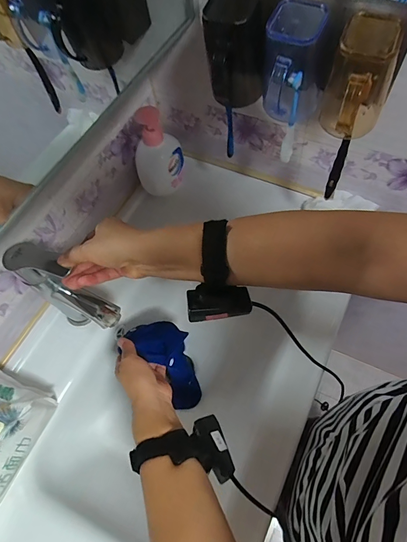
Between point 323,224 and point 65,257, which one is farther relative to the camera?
point 65,257

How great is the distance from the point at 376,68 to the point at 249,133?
322mm

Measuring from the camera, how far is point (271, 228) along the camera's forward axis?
303mm

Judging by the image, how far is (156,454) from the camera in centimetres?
33.5

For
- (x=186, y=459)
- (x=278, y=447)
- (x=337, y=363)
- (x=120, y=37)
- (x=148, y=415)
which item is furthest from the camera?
(x=337, y=363)

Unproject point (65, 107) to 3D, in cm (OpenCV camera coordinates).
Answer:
(-32.0, -38.4, 82.3)

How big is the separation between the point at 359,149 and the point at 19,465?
70.2 centimetres

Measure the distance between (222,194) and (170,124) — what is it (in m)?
0.179

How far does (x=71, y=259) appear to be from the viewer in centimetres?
38.4

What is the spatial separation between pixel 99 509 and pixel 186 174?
621 millimetres

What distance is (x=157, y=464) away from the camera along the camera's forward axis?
0.323 metres

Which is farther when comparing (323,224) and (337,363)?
(337,363)

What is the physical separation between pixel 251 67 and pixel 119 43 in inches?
9.23

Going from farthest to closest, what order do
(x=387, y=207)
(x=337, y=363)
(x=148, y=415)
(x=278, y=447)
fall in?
(x=337, y=363) > (x=387, y=207) > (x=278, y=447) > (x=148, y=415)

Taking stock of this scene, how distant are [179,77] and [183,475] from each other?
2.061 ft

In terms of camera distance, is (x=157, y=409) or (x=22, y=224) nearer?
(x=157, y=409)

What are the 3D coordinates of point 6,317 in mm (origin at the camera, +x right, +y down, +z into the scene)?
(-305, 74, 537)

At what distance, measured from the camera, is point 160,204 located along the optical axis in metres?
0.749

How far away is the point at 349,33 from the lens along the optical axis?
0.332m

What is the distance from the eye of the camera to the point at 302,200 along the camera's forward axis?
0.680 meters

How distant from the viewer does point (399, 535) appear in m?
0.192

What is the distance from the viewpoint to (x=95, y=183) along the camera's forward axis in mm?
614

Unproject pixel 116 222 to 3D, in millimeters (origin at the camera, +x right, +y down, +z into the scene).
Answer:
(-97, -54, 385)
